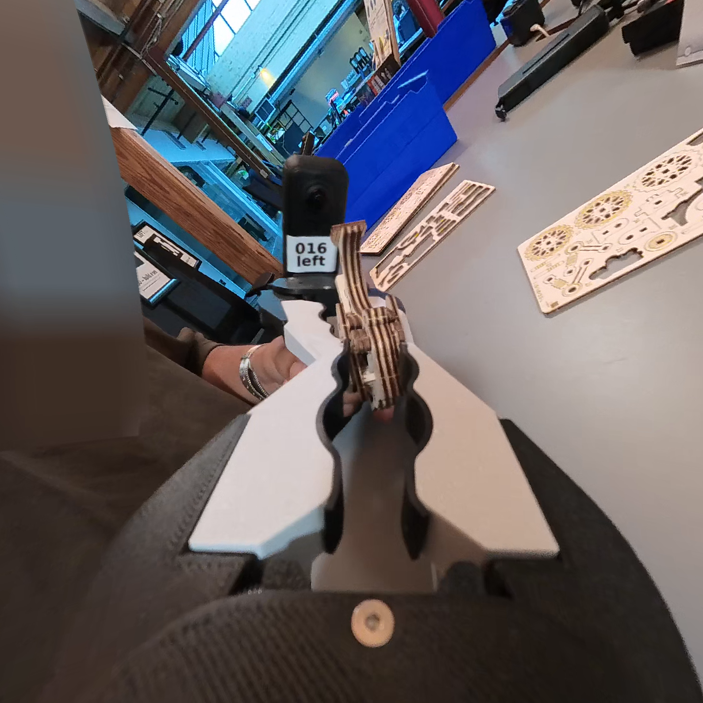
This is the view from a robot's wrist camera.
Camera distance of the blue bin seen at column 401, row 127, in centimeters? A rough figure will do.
57 centimeters, roughly.
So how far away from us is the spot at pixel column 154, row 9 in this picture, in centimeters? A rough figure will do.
484 centimeters.
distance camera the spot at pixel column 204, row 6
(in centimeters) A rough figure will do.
Close to 542 centimeters.
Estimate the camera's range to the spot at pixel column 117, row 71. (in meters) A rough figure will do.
Estimated at 4.84 meters.
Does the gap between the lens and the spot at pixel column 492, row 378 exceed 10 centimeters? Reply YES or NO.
YES
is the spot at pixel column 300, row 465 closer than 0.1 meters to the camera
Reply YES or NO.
YES
